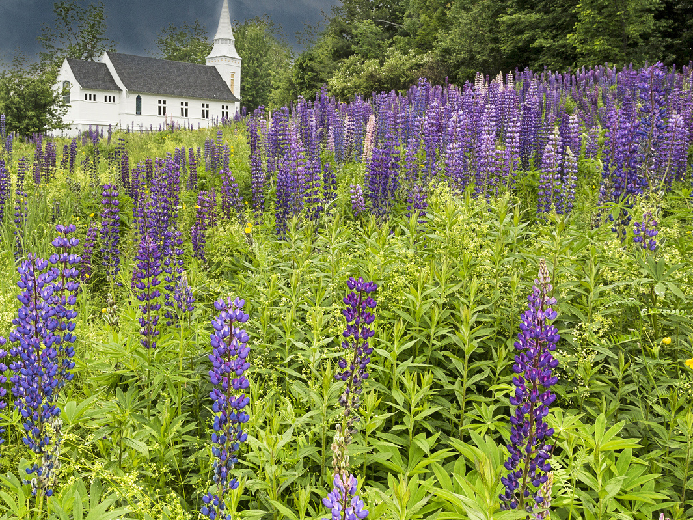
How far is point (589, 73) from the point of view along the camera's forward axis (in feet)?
45.3

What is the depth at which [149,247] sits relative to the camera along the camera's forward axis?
11.8ft

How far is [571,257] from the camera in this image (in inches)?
147

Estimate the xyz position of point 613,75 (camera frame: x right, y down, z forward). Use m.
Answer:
(5.84, -4.21, 12.97)

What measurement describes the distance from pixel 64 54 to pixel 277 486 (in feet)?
270

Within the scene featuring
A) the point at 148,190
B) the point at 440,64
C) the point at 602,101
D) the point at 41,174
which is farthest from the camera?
the point at 440,64

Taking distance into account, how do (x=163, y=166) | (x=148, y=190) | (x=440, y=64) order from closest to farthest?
1. (x=148, y=190)
2. (x=163, y=166)
3. (x=440, y=64)

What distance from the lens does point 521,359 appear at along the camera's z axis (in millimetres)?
2190

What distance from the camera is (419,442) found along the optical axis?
7.80 feet

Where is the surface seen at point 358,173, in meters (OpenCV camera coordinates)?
(0.11, -1.18, 7.31)

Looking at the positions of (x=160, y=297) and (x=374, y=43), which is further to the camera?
(x=374, y=43)

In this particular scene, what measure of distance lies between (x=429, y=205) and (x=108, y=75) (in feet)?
204

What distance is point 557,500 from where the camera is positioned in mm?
2129

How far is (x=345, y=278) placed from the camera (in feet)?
12.2

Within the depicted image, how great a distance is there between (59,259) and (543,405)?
2097 mm

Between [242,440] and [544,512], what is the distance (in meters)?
1.07

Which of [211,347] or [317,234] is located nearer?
[211,347]

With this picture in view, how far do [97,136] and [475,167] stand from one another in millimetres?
10203

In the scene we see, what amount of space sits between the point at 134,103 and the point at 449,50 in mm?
39861

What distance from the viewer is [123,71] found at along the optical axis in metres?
58.3

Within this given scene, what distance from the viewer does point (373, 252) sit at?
12.7 feet

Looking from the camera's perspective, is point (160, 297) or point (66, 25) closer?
point (160, 297)

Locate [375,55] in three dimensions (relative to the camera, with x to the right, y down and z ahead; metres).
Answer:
(1.98, -15.00, 39.21)
